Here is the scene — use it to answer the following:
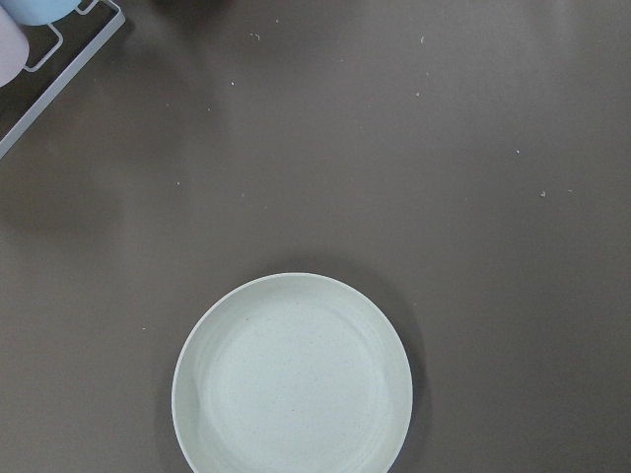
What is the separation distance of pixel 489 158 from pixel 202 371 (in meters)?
0.330

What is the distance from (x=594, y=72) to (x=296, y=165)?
0.321m

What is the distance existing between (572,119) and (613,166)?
0.061 metres

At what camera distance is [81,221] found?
16.03 inches

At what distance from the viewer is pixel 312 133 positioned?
43.5 centimetres

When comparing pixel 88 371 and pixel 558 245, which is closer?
pixel 88 371

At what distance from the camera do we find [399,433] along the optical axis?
38.9 centimetres

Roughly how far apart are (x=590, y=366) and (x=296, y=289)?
0.919 ft

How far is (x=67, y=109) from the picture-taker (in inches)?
16.57

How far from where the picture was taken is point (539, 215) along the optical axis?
439 millimetres

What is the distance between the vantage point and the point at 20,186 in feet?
1.338

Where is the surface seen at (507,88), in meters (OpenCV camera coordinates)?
(0.190, -0.150, 0.456)

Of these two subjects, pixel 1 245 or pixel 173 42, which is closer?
pixel 1 245

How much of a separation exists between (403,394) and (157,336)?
220 mm

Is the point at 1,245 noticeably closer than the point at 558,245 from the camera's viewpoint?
Yes

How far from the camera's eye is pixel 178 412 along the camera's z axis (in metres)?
0.366

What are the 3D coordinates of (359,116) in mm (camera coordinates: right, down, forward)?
(42, -118, 440)

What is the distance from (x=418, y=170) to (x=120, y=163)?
276mm

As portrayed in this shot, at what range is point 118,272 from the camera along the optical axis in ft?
1.323

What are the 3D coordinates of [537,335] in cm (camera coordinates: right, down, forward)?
(20.4, 8.9, 42.2)

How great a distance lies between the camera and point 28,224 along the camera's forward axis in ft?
1.324
